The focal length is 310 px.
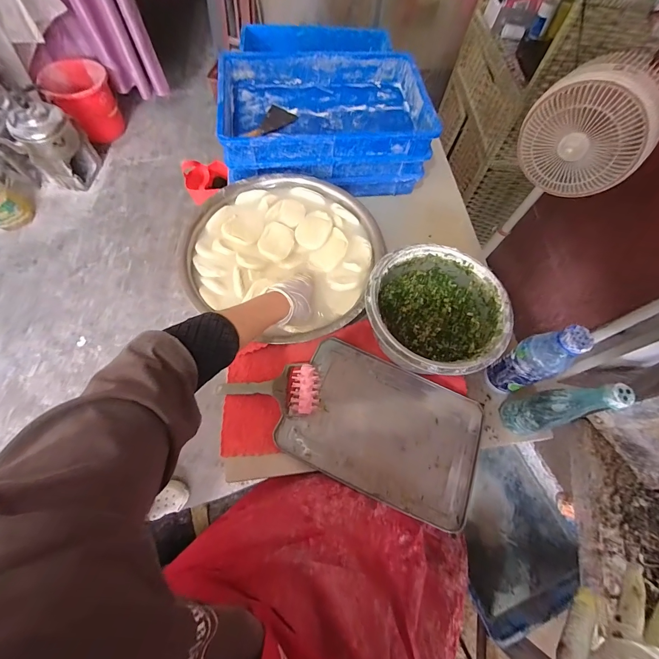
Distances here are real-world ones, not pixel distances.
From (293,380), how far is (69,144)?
5.767 ft

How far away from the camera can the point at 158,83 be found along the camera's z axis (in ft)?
5.935

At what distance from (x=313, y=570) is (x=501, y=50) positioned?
157.9cm

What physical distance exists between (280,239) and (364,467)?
45.2 cm

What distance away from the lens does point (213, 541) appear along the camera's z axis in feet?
1.513

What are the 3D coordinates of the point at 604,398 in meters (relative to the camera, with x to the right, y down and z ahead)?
(0.354, 0.088, 0.404)

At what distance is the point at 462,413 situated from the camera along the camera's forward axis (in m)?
0.588

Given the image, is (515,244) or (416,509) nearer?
(416,509)

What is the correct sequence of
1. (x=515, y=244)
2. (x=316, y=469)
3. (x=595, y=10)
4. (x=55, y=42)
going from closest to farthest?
(x=316, y=469), (x=595, y=10), (x=515, y=244), (x=55, y=42)

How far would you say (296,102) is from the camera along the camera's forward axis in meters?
0.785

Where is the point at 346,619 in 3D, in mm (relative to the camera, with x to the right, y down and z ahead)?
(22, 368, 399)

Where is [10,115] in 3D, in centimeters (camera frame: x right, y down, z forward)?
(-136.1, -91.5, 134.0)

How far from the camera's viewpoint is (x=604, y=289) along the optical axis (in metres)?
0.961

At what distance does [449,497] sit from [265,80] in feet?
3.295

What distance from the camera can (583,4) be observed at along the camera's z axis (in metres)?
0.727

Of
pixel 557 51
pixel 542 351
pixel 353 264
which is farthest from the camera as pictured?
pixel 557 51

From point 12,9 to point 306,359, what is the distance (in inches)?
79.56

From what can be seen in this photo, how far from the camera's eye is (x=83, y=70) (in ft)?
5.384

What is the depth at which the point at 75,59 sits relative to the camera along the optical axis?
1628mm

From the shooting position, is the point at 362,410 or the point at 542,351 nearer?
the point at 542,351

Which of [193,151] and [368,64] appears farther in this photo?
[193,151]

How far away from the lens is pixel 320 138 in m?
0.641

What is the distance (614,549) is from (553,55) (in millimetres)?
1097
